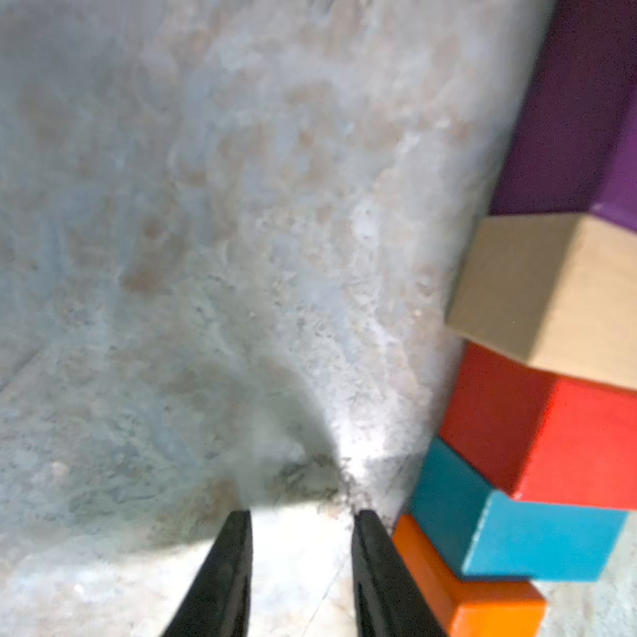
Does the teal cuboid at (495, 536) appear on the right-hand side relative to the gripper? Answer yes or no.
Yes
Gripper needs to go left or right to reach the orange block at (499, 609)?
Right
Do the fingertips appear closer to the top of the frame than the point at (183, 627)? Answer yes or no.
Yes
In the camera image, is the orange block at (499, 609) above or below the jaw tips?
Below
